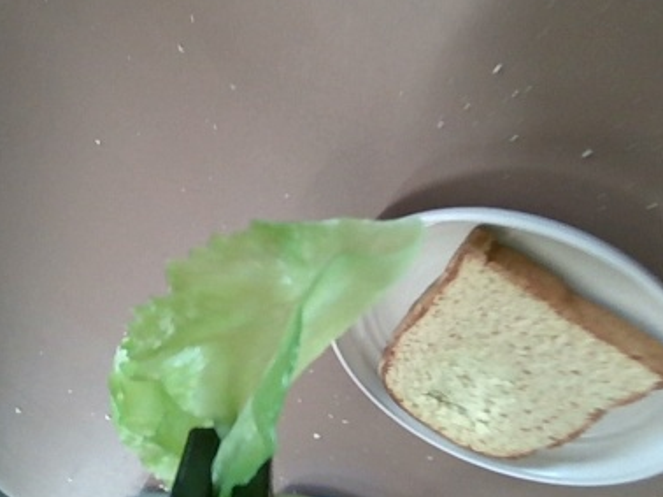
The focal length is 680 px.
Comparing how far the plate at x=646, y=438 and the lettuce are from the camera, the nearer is the lettuce.
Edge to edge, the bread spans 11cm.
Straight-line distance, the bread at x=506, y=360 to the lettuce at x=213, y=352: 24cm.
